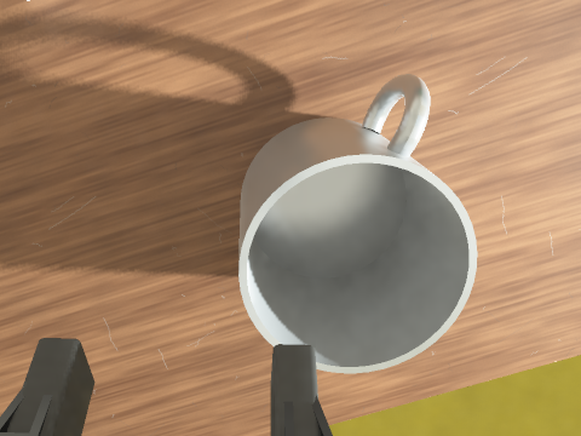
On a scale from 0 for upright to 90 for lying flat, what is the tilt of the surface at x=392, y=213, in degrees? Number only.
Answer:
90
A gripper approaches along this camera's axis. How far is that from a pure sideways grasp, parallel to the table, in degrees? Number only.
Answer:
70
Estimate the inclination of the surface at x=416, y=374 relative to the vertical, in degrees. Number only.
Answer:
90
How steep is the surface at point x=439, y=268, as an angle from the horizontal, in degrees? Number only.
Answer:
90
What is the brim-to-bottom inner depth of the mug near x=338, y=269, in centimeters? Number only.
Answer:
8.8
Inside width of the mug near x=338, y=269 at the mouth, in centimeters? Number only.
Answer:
9.1
